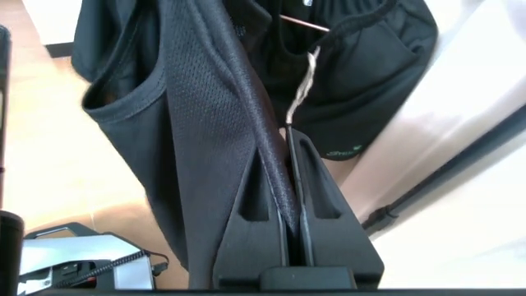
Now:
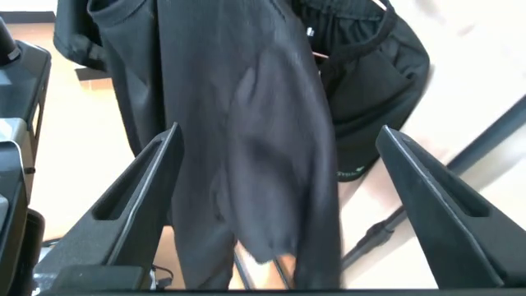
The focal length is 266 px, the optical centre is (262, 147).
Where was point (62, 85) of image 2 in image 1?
[30, 62]
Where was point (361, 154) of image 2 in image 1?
[358, 133]
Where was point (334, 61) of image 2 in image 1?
[334, 34]
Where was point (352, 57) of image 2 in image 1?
[354, 30]
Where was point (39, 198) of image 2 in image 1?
[18, 187]
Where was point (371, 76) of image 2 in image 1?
[373, 50]
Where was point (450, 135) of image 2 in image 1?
[454, 112]
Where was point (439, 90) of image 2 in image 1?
[445, 65]
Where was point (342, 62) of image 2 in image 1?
[342, 35]
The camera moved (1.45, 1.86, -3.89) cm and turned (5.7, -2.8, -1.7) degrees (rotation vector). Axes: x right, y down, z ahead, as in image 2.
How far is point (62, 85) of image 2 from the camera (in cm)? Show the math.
Same point in image 1: (30, 62)
Lens distortion: small
Without the rotation = (30, 62) rotated by (-5.7, 2.8, 1.7) degrees = (60, 87)
Parallax in x = 60 - 62 = -2 px, too small to triangulate
Depth ≈ 151.4 cm
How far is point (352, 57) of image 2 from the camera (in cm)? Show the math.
Same point in image 1: (354, 30)
Lens distortion: small
Without the rotation = (354, 30) rotated by (-5.7, 2.8, 1.7) degrees = (368, 61)
Parallax in x = 368 - 352 = 16 px
Pixels from centre = 368 - 262 = 106 px
Depth = (focal length · move right - pixels from centre · move ahead) / parallax = (266 · 1.45 - 106 · (-3.89)) / 16 = (385.7 - (-412.34)) / 16 = 798.04 / 16 = 49.9 cm
